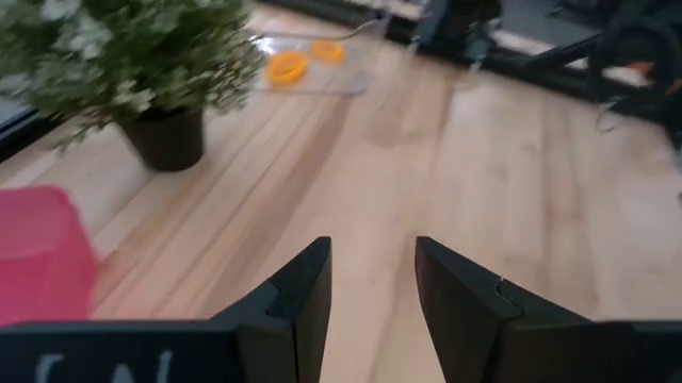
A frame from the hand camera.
Operator: How far does the TCP still need to travel forward to reach the level of the pink bin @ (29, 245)? Reply in plain English.
Robot: About 142 millimeters.
Operator: left or right to line up w/ the pink bin? Reply in plain English.
Robot: Left for the pink bin.
